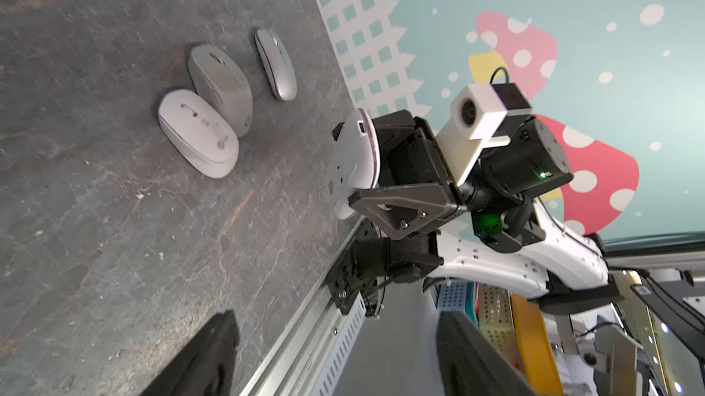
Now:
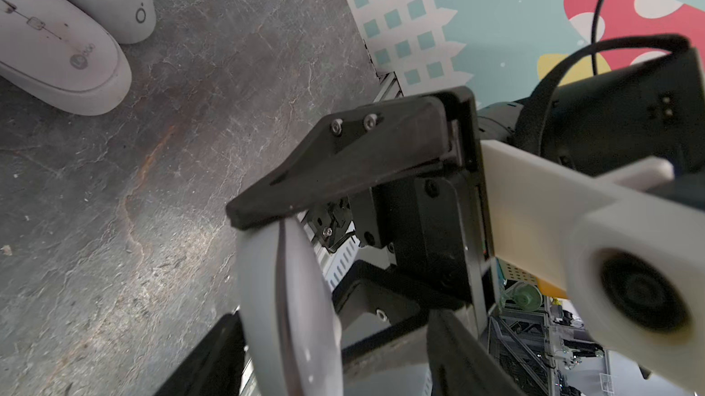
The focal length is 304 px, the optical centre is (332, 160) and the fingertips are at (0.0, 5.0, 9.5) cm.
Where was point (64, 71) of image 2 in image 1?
[213, 149]
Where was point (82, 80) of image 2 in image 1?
[220, 156]
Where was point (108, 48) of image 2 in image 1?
[233, 138]
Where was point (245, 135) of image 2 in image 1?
[290, 205]
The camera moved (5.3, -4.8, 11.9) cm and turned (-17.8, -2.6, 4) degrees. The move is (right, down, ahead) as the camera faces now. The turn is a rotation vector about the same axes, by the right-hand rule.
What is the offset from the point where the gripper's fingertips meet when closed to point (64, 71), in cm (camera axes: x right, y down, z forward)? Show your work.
Match in image 1: (213, 149)
Lens distortion: small
Without the rotation = (213, 149) rotated by (17.8, 2.6, -4) degrees = (219, 60)
Disparity in x = 219 − 64 = 155 px
Pixels from centre = 219 − 332 = -113 px
Depth = (focal length × move right − pixels from centre × move ahead) ÷ disparity = (304 × 5.3 − (-113) × 11.9) ÷ 155 = (1611.2 − (-1344.7)) ÷ 155 = 2955.9 ÷ 155 = 19.1 cm
Right of the camera ≈ -16.9 cm
Down from the camera ≈ -5.2 cm
Offset = (right, down, depth) − fingertips = (-16.9, -5.2, 19.1) − (0.0, 5.0, 9.5) = (-16.9, -10.2, 9.6) cm
Between the fingers? no
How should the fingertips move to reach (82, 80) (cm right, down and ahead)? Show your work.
Match in image 1: (220, 156)
Lens distortion: small
Without the rotation = (220, 156) rotated by (17.8, 2.6, -4) degrees = (227, 67)
Disparity in x = 227 − 82 = 145 px
Pixels from centre = 227 − 332 = -105 px
Depth = (focal length × move right − pixels from centre × move ahead) ÷ disparity = (304 × 5.3 − (-105) × 11.9) ÷ 145 = (1611.2 − (-1249.5)) ÷ 145 = 2860.7 ÷ 145 = 19.7 cm
Right of the camera ≈ -16.3 cm
Down from the camera ≈ -4.9 cm
Offset = (right, down, depth) − fingertips = (-16.3, -4.9, 19.7) − (0.0, 5.0, 9.5) = (-16.3, -9.9, 10.2) cm
Between the fingers? no
